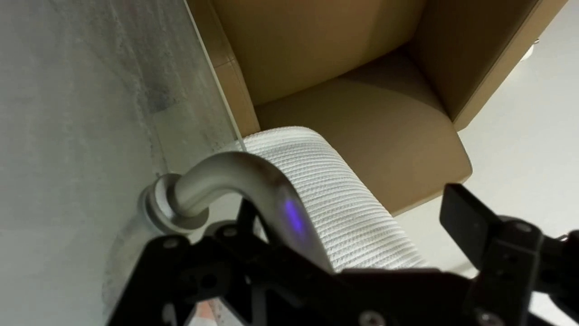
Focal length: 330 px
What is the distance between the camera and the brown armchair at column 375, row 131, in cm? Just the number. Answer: 97.2
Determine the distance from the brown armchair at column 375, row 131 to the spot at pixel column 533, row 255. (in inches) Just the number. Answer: 35.6
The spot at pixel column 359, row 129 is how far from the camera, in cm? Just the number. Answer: 97.1
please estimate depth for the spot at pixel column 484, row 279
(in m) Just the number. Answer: 0.084
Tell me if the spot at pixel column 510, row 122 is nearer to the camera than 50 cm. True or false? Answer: false
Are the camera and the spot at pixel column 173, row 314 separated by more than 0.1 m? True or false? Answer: false
